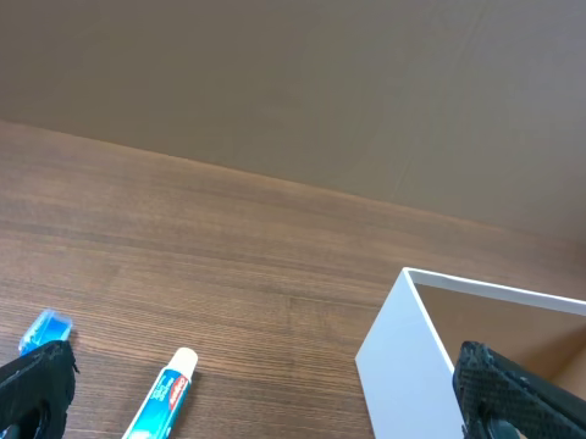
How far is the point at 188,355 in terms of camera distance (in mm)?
273

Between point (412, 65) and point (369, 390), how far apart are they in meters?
0.435

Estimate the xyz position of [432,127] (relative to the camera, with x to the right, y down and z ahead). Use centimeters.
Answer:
(20.5, -13.6, 60.0)

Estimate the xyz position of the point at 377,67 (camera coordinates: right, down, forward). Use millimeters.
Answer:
(115, -208, 550)

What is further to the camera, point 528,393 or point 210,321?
point 210,321

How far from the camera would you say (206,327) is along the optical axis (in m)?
0.324

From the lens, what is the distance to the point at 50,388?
0.081 meters

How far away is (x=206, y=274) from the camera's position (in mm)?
380

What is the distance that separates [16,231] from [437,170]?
0.571 m

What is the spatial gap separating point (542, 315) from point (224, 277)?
0.887 ft

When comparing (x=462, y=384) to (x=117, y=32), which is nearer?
(x=462, y=384)

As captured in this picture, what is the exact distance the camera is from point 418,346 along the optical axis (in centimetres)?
24.9

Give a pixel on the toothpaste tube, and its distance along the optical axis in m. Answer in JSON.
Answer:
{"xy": [162, 396], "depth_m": 0.240}

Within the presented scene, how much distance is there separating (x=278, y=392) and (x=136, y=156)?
1.340 feet

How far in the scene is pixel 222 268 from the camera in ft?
1.296

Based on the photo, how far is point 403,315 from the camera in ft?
0.904

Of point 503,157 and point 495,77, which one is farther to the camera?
point 503,157

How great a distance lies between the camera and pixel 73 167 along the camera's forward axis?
485mm
